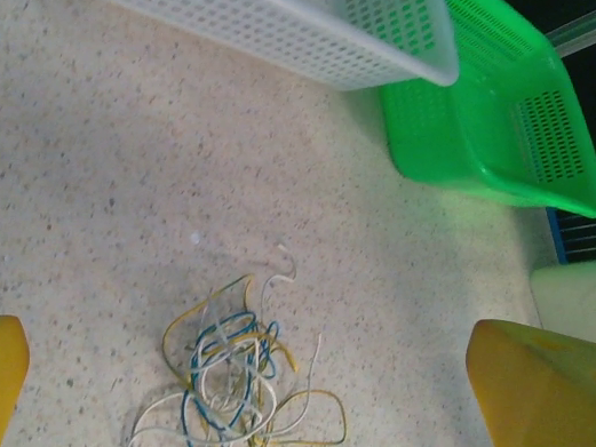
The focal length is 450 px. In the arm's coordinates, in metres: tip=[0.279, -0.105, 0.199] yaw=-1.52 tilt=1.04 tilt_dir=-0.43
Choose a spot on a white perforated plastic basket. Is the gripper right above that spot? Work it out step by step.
White perforated plastic basket: at (395, 25)
Spot straight below the gripper: (28, 354)
Offset right in the picture ≈ 0.269 m
Offset up in the picture ≈ 0.307 m
Picture right, in the arm's axes = (cos(yaw), sin(yaw)) = (cos(-1.52), sin(-1.52)) = (0.051, -0.999)
Picture up, in the arm's axes = (-sin(yaw), cos(yaw)) = (0.999, 0.051)
Move = offset right × picture right + offset up × picture up = 0.269 × (0.051, -0.999) + 0.307 × (0.999, 0.051) = (0.320, -0.253) m
New position = tip + move = (0.279, -0.105) + (0.320, -0.253) = (0.599, -0.358) m
Length of the move = √(0.320² + (-0.253)²) = 0.408 m
Lined up (within 0.02 m)? 0.408 ≥ 0.02, so no
